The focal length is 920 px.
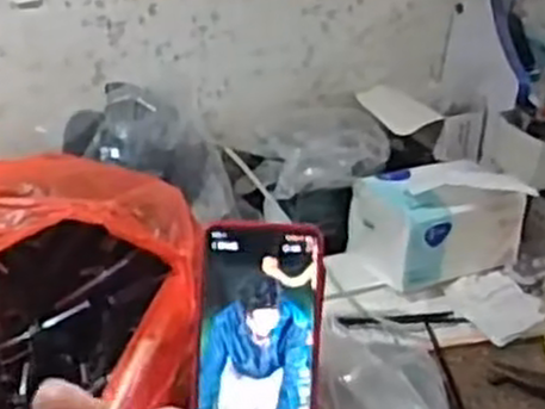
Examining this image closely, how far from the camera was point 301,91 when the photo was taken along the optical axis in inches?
39.64

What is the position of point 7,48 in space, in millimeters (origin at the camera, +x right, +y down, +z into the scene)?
(-241, -142, 829)

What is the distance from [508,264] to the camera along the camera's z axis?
89.7 centimetres

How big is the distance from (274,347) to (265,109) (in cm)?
45.3

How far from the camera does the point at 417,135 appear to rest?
0.973 meters

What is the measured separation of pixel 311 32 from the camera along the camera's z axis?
0.955m

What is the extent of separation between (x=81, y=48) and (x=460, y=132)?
415 mm

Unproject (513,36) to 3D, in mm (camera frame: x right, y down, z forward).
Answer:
(260, -181, 973)

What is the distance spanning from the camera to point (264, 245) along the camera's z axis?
0.578 metres

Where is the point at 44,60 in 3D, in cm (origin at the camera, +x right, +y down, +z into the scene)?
(-21.2, -13.5, 85.0)

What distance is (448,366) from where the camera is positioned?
2.648 ft

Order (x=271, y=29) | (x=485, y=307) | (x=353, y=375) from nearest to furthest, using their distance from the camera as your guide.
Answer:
(x=353, y=375) < (x=485, y=307) < (x=271, y=29)

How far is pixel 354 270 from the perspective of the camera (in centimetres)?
90.1

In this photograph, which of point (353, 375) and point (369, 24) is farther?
point (369, 24)

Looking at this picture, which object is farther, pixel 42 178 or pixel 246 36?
pixel 246 36

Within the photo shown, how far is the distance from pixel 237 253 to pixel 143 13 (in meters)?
0.369

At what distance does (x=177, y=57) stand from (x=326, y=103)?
199 millimetres

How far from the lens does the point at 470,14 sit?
0.992 meters

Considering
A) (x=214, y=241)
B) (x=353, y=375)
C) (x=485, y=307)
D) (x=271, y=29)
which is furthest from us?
(x=271, y=29)

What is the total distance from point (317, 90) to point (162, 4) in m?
0.223

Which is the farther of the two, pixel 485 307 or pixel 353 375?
pixel 485 307

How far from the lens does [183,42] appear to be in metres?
0.895

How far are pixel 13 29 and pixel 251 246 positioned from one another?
37.8cm
